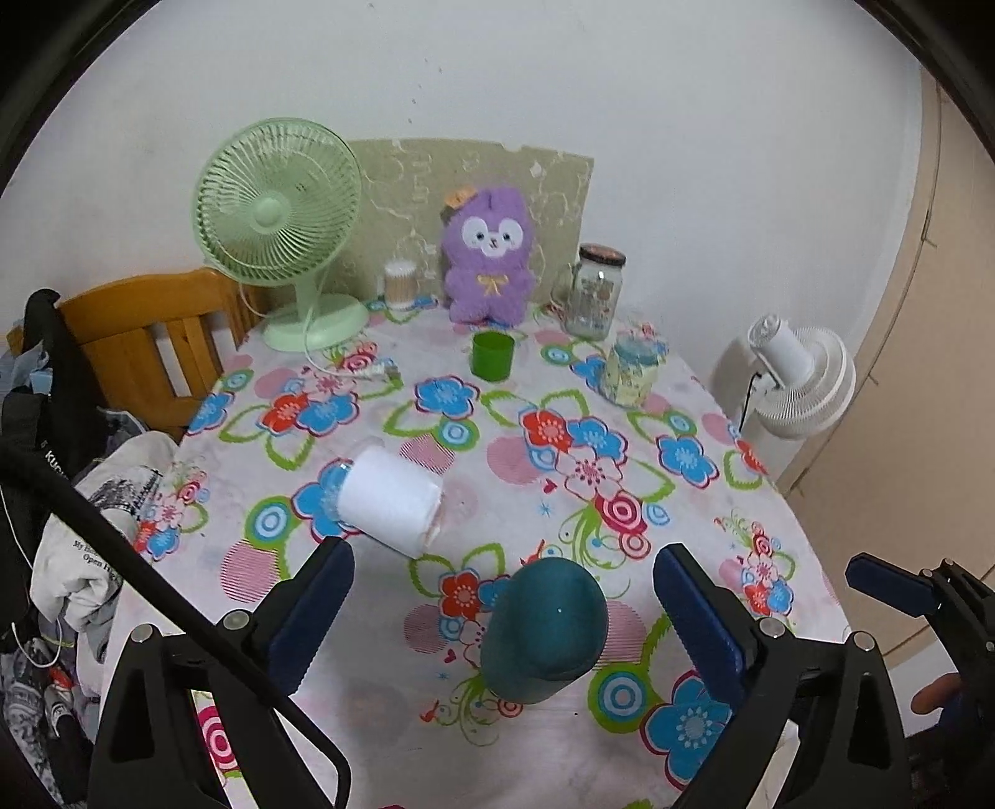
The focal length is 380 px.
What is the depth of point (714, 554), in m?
0.31
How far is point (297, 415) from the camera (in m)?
0.39
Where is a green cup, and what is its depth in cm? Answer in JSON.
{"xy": [493, 355], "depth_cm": 44.8}
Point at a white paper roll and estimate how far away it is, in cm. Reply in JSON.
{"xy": [392, 501], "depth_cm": 25.6}
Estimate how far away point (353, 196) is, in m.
0.36
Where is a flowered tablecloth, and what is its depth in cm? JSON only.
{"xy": [517, 498], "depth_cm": 34.3}
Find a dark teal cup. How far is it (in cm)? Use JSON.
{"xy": [543, 629], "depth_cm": 14.7}
